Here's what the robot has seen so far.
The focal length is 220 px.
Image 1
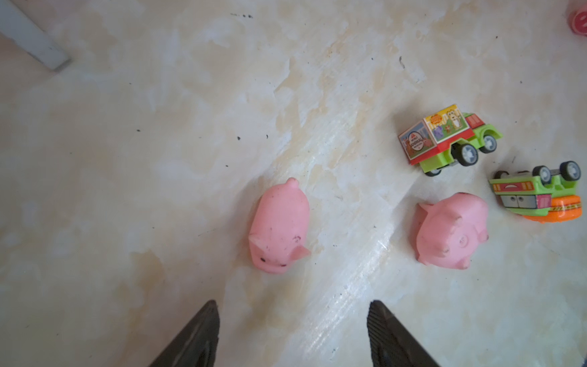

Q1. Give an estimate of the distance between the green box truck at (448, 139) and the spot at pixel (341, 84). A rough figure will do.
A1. Roughly 77 mm in a straight line.

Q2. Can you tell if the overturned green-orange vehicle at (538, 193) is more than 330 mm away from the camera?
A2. No.

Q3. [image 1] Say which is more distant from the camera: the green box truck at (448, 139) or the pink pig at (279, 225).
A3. The green box truck, I'd say.

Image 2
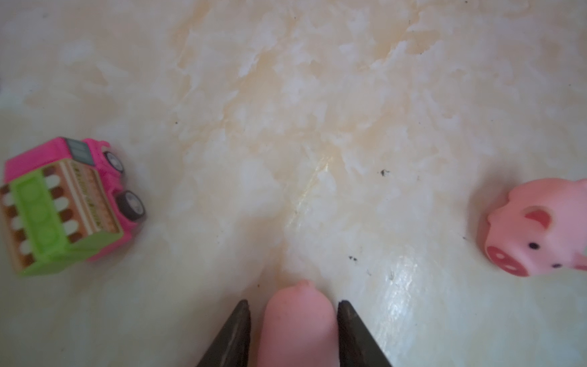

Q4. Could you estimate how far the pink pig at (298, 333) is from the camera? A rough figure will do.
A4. It's about 81 mm away.

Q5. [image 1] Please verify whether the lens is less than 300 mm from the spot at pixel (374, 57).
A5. Yes.

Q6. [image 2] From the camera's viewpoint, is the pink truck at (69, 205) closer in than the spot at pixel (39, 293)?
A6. Yes.

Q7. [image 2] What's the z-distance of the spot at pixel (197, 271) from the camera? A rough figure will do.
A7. The spot at pixel (197, 271) sits about 103 mm away.

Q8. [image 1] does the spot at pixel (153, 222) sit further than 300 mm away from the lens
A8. No.

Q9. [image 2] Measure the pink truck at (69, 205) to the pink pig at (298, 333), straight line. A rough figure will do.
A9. Looks like 88 mm.

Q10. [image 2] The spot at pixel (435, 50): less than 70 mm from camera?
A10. No.

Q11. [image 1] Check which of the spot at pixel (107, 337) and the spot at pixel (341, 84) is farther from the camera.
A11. It's the spot at pixel (341, 84).

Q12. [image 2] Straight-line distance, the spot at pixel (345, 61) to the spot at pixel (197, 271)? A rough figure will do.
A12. Around 134 mm, point to point.

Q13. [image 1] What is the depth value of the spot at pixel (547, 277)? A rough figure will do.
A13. About 173 mm from the camera.

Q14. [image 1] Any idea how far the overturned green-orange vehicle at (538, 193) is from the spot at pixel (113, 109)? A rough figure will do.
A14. About 271 mm.

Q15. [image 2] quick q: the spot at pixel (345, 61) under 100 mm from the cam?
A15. No.

